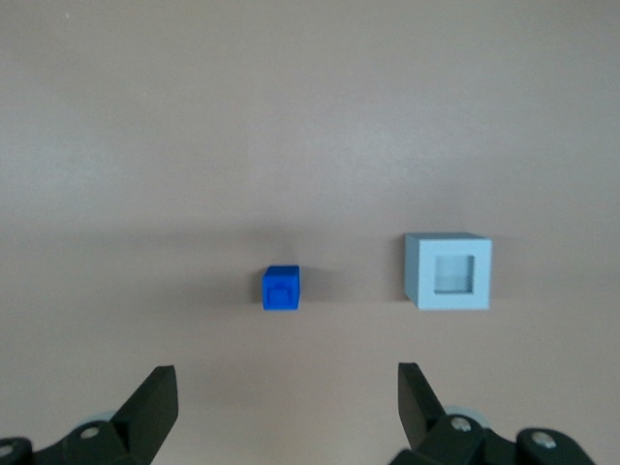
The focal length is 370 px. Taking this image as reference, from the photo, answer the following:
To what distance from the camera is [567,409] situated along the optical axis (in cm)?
57.5

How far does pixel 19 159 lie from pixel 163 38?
0.271 m

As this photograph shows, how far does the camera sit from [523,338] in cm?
56.1

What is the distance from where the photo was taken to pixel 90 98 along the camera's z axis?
1.711 ft

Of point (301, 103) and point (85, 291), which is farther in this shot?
point (85, 291)

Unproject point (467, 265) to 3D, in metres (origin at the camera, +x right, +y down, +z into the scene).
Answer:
(0.196, 0.042, 0.476)

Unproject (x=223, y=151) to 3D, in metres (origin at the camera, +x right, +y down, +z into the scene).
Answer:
(-0.129, -0.116, 0.530)

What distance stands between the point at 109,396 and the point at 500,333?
609 millimetres

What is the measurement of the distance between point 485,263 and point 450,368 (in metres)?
0.196

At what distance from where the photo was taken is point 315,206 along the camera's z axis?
1.773ft

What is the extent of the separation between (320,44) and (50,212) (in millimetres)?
457

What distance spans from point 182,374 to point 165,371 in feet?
1.570

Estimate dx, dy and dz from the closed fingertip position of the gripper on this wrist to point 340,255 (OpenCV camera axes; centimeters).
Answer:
(4.8, -2.1, 39.4)

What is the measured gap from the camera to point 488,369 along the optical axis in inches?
22.35

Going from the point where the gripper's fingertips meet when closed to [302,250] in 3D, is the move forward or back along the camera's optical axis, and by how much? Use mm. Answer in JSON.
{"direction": "forward", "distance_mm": 393}

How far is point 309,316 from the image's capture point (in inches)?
22.05

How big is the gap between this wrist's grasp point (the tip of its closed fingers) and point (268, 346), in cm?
43.2

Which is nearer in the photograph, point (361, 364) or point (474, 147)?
point (474, 147)

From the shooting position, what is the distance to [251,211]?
0.542 metres

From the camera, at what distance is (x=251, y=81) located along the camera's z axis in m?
0.518

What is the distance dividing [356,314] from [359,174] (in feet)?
0.677

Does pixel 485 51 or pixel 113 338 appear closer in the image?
pixel 485 51

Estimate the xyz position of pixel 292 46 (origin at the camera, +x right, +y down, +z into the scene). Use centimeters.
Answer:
(-3.1, -25.8, 51.1)

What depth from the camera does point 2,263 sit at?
551 mm

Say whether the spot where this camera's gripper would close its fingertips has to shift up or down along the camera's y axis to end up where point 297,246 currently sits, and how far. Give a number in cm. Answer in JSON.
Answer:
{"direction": "up", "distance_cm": 3.4}
